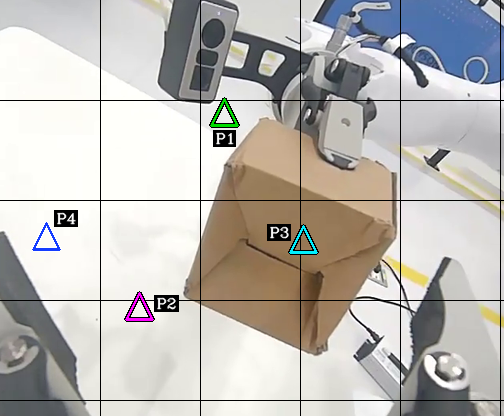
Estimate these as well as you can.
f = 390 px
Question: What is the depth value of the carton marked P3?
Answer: Approximately 0.175 m.

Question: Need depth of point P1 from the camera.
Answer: 2.205 m, roughly.

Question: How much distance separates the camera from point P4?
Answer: Somewhere near 0.361 m.

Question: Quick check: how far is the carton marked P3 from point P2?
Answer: Best guess: 0.242 m.

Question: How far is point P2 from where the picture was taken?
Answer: Estimated at 0.361 m.

